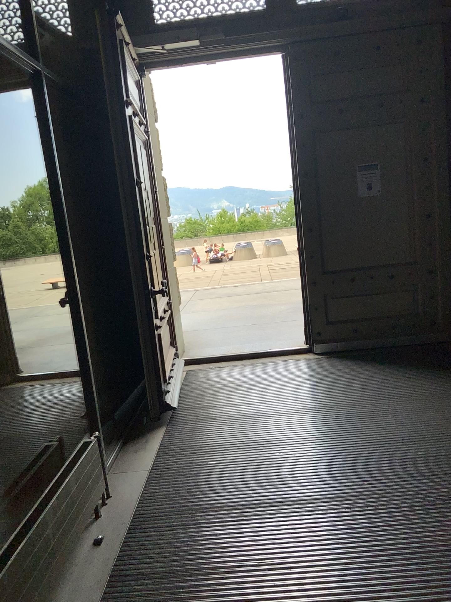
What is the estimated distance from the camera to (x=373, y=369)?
4.33 metres

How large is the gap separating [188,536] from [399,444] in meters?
1.37

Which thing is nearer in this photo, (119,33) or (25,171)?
(119,33)

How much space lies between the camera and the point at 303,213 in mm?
4777

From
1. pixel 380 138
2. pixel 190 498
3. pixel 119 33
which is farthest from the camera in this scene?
pixel 380 138

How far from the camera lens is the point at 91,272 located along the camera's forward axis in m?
4.00

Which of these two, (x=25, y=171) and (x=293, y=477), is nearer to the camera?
(x=293, y=477)

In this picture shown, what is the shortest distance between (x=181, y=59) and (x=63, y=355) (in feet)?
9.11

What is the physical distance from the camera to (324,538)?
2.22m

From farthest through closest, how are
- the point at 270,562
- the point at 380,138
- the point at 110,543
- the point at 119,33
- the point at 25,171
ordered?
the point at 380,138 > the point at 25,171 > the point at 119,33 > the point at 110,543 > the point at 270,562

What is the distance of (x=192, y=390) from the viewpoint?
428 centimetres

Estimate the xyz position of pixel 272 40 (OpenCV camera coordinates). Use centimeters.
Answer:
(41, -229, 442)

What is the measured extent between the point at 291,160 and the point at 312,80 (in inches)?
28.6

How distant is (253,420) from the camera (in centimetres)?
354

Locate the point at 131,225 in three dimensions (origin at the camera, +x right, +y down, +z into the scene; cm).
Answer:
(-65, -51, 345)

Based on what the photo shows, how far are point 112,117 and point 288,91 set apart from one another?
2002 mm

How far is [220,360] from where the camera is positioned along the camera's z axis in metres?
4.96

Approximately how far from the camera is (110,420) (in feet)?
11.6

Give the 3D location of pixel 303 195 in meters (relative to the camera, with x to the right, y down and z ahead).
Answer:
(0.73, -0.99, 4.75)

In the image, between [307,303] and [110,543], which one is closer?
[110,543]

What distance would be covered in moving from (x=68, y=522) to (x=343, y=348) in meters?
3.36

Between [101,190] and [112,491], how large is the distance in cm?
242

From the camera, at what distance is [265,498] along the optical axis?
2570mm
